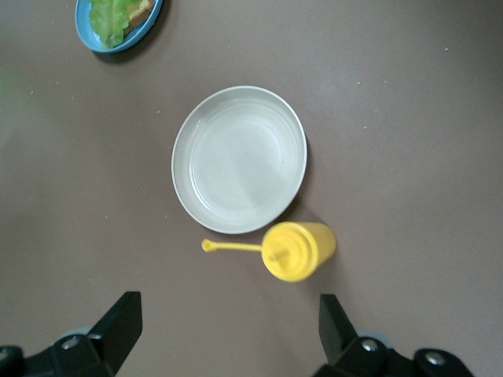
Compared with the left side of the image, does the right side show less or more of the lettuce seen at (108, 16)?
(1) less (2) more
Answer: (1) less
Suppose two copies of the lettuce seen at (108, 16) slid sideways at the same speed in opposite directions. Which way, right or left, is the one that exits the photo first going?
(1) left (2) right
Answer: (1) left
